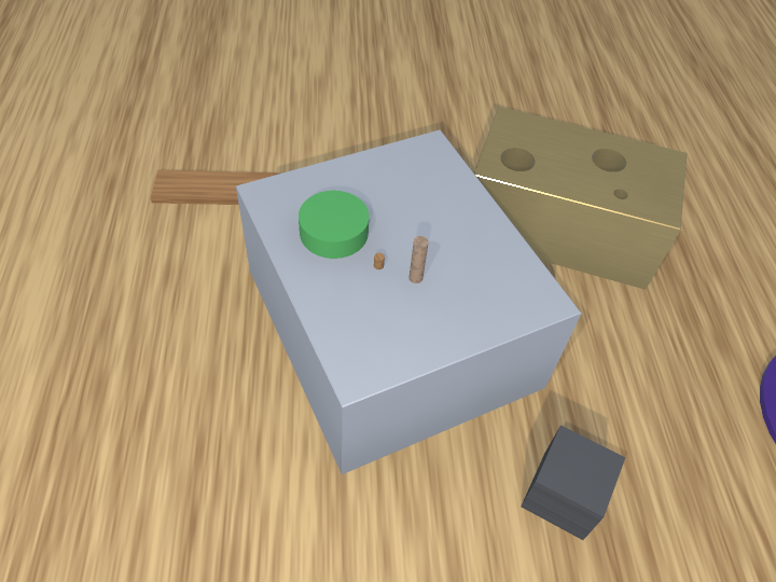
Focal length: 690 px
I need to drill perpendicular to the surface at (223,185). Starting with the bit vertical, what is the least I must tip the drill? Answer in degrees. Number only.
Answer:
0
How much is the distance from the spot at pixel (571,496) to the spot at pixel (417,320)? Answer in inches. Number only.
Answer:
4
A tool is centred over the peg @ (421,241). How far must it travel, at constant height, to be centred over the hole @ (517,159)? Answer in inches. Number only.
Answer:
4
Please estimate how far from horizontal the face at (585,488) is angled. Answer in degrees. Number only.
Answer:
0
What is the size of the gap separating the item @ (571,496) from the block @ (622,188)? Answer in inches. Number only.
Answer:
5
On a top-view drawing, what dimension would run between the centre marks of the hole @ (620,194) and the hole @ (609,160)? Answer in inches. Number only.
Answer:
1
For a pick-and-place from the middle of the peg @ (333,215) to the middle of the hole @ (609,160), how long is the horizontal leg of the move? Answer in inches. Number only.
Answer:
6
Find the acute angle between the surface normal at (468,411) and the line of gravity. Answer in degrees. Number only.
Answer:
90
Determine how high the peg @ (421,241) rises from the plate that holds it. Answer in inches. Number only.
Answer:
1
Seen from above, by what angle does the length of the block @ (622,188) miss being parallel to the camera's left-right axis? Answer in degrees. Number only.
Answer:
18
